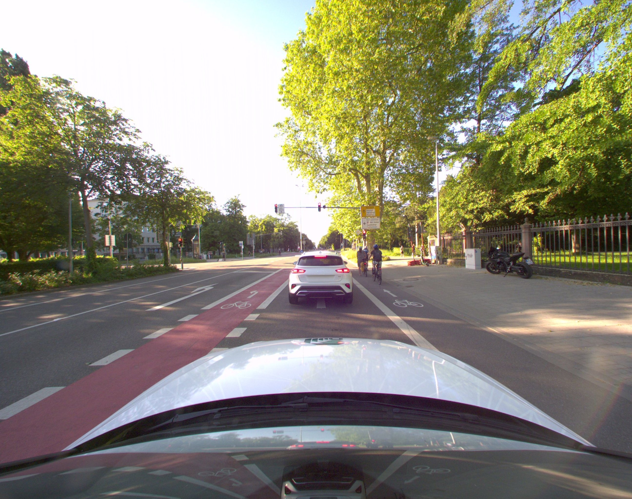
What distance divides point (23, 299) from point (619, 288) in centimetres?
1984

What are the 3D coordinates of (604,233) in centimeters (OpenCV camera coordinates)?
(845, -43, 704)

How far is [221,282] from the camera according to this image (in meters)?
11.6

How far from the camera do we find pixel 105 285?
1334 centimetres

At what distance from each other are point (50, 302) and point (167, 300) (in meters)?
4.50

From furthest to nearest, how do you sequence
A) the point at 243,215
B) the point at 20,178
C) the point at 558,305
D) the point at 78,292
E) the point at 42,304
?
the point at 243,215 > the point at 20,178 > the point at 78,292 > the point at 42,304 > the point at 558,305

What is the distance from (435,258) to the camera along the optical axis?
16.0 m

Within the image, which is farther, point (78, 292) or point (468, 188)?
point (468, 188)

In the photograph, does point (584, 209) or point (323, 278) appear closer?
point (323, 278)

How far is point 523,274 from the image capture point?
871 centimetres

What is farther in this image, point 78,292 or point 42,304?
point 78,292

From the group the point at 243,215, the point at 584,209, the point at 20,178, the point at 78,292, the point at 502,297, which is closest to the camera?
the point at 502,297

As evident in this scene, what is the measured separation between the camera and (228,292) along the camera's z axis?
29.1 ft

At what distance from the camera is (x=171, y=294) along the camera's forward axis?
8.51m

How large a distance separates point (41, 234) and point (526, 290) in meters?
30.5

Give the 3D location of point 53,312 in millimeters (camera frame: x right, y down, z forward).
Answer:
(-7235, 1735, 6416)

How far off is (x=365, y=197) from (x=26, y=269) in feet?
83.9

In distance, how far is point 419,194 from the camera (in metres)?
23.1

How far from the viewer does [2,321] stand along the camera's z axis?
570 cm

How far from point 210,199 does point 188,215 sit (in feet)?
8.44

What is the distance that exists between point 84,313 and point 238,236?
6041 cm

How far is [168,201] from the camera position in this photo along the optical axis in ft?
63.4

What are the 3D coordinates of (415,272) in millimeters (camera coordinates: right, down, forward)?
(5264, 1312, 13145)
